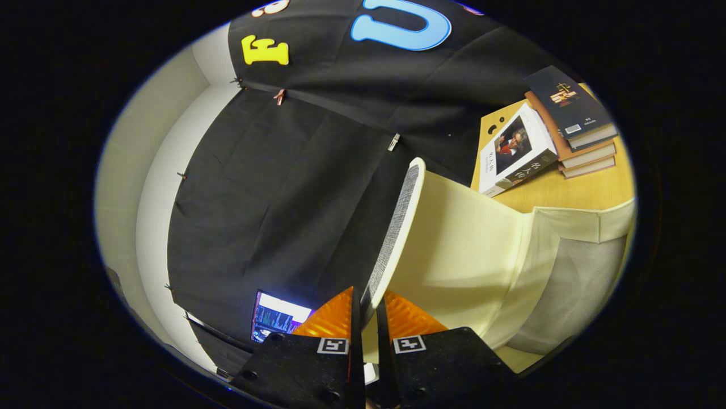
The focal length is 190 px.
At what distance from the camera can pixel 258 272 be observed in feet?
2.465

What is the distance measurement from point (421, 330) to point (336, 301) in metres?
0.062

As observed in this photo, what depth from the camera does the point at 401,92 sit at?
628 millimetres

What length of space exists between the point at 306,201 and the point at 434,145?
27.34 inches

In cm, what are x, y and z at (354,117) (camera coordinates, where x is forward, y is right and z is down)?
(86.0, -7.4, -56.3)

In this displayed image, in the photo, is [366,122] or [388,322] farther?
[366,122]

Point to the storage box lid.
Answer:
[397,227]

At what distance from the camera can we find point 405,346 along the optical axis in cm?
5.8

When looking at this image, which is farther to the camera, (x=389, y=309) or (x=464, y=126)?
(x=464, y=126)

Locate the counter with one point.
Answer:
(544, 193)

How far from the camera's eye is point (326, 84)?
0.696m

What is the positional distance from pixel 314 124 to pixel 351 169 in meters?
0.354

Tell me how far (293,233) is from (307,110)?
0.749 m

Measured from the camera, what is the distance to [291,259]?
78.5cm

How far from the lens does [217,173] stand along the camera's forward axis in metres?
0.749

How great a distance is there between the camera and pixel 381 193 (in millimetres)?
863

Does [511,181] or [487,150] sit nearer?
[511,181]

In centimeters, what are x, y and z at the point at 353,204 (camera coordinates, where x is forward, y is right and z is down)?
(84.5, -6.7, -3.6)

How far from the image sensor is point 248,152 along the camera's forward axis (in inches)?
31.02
